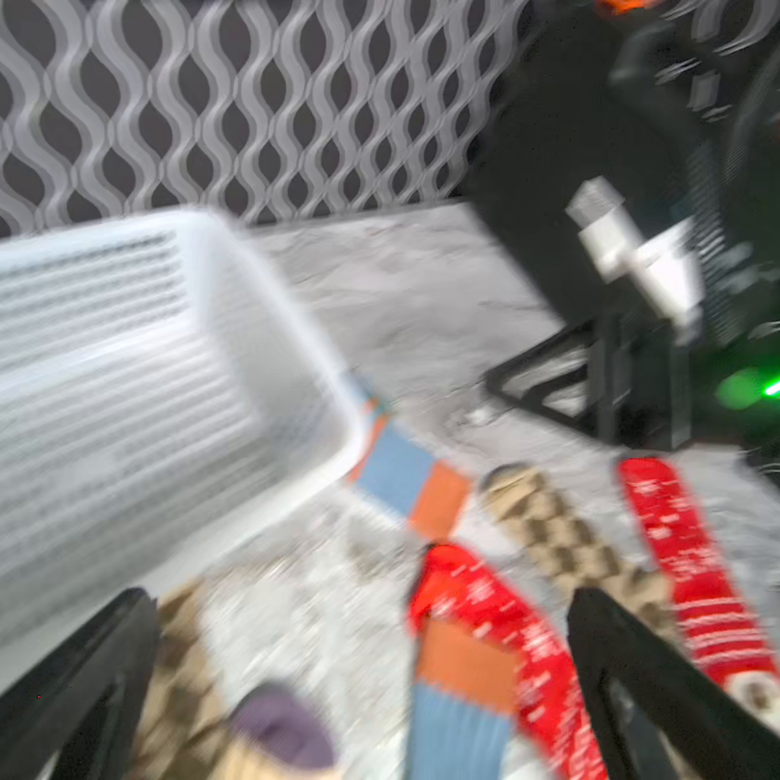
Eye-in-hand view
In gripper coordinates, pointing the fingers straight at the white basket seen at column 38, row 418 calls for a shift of 26 centimetres to the left and 10 centimetres down.
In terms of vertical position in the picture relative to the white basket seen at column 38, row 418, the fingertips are further down.
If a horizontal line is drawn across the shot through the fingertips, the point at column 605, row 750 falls below it.
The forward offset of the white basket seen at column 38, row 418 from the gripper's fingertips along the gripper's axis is 24 centimetres.
